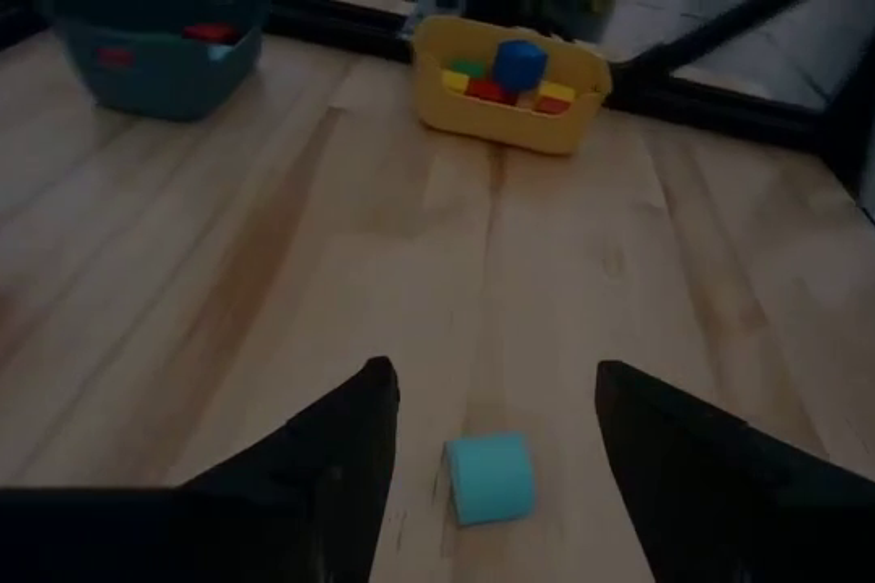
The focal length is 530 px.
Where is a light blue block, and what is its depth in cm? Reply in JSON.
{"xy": [488, 476], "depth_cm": 20.4}
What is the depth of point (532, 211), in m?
0.367
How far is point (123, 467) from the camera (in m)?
0.198
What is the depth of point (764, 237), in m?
0.398
